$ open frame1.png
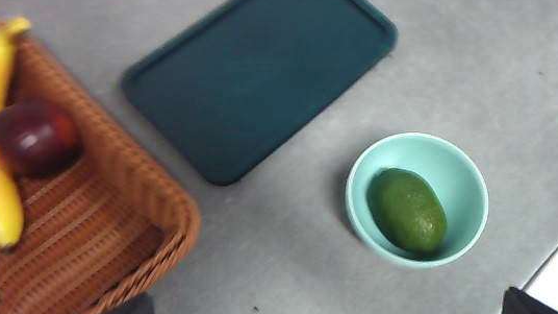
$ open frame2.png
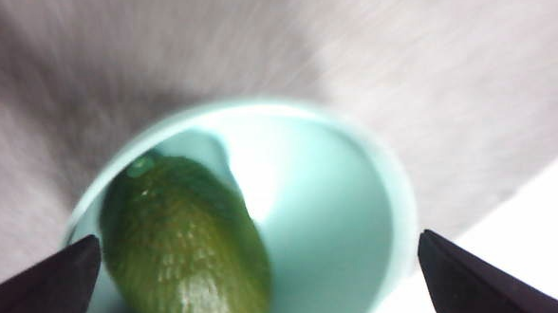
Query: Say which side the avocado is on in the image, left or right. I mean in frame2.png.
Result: left
